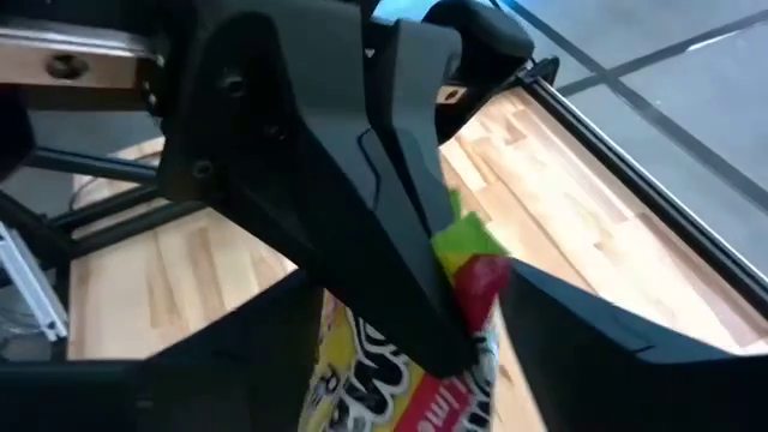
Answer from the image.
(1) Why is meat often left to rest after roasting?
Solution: Resting helps the meat keep its juices when it is cut.
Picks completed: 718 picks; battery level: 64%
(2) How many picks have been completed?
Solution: 718 picks have been completed.
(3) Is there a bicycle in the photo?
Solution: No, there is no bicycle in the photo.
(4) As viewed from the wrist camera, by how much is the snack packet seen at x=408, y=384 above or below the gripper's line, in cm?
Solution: Down 1.2 centimetres.
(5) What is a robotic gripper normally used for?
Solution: It is used to grasp, hold and move objects.
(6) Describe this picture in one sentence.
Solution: A black robotic gripper holds a colourful packet above a light wooden surface, with a grey tiled floor beyond it.
